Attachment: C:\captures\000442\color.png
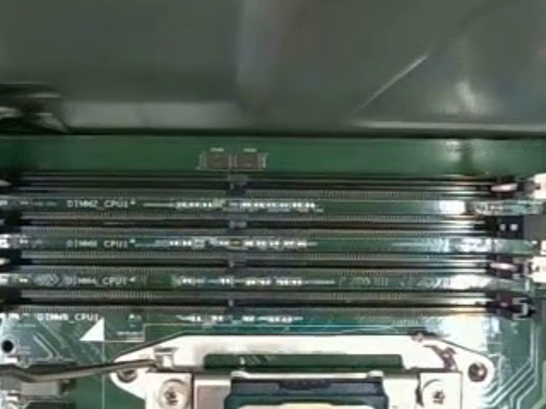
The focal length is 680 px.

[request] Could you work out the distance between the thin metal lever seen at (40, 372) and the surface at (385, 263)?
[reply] 9.6 centimeters
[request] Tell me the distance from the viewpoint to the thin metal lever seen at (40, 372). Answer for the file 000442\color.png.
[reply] 17.3 centimeters
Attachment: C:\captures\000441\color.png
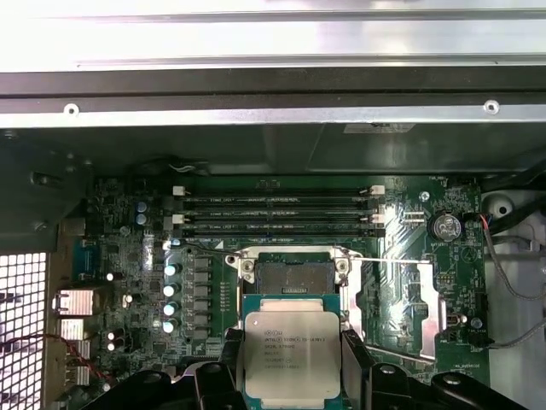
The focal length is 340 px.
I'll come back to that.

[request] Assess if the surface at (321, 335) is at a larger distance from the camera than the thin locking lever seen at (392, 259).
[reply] No
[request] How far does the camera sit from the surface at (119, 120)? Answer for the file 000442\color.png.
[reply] 17.0 centimeters
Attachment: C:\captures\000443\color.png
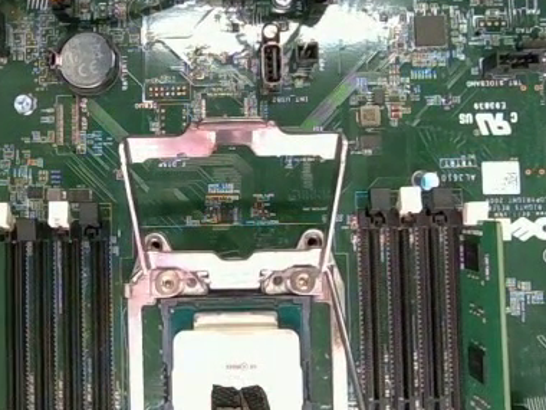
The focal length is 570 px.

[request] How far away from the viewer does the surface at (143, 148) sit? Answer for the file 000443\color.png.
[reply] 15.0 centimeters
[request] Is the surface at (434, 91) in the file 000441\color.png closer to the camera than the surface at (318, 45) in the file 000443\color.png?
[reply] Yes
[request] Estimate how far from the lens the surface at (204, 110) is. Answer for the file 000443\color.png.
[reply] 20.1 centimeters
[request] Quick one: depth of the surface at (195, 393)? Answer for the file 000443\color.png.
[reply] 19.2 centimeters
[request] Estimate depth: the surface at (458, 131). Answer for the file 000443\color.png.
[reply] 20.8 centimeters
